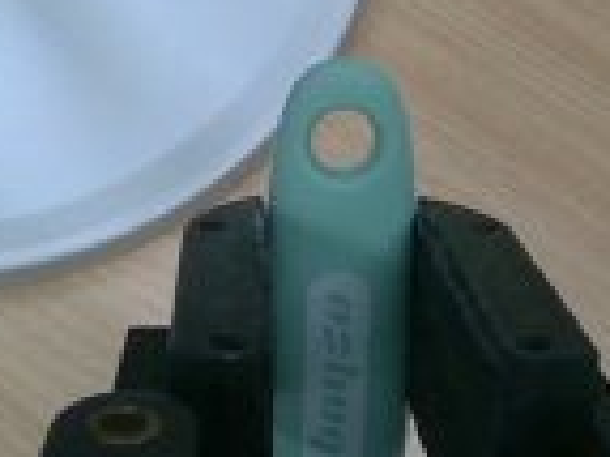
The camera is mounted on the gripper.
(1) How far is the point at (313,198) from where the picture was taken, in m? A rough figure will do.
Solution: 0.10 metres
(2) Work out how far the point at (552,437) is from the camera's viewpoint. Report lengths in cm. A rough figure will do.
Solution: 8 centimetres
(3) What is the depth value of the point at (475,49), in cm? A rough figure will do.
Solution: 23 centimetres
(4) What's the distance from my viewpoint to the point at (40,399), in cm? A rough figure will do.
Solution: 21 centimetres
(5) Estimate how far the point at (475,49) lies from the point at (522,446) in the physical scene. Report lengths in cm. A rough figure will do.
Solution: 17 centimetres
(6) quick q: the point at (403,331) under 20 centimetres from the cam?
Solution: yes
